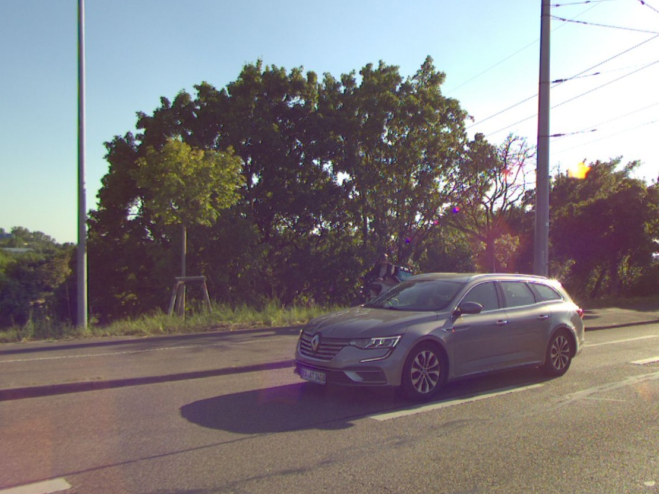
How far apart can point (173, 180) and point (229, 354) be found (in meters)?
4.08

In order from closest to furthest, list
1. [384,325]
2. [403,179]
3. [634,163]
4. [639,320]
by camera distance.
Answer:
[384,325] → [639,320] → [403,179] → [634,163]

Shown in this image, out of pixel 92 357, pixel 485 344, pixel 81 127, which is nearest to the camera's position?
pixel 485 344

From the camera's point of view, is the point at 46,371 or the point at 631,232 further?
the point at 631,232

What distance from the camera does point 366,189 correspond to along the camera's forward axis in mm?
22753

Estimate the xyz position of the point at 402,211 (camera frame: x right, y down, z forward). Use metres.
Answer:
(2.70, -1.24, 21.54)

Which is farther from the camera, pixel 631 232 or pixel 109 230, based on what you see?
pixel 631 232

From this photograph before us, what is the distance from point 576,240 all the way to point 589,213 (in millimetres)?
1239

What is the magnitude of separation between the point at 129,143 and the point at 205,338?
10080 millimetres

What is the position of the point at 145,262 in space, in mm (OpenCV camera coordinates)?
(-5658, 458, 18402)

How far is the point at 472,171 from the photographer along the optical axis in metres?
20.1

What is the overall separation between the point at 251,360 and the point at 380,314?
104 inches

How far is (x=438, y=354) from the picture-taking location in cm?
682

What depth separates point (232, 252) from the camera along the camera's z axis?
1604 centimetres

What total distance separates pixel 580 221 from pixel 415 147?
29.3ft

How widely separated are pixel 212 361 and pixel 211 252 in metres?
8.40

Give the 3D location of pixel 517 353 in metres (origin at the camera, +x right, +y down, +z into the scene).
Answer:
(2.52, 1.37, 7.75)

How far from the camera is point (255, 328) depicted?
12.1m

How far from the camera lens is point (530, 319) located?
7.96 meters

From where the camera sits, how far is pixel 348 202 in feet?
77.3

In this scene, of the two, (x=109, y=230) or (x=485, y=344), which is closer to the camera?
(x=485, y=344)

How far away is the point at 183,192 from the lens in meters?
11.9

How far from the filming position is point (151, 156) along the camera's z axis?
12217 mm
